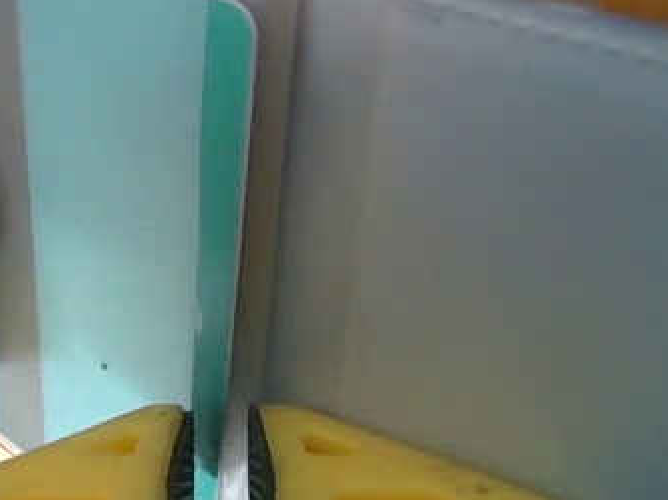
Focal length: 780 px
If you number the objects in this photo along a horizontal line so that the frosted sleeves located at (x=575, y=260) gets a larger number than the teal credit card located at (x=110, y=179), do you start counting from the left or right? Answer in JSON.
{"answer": "left"}
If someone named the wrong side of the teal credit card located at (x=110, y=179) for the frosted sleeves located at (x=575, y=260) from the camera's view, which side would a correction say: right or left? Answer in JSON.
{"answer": "right"}
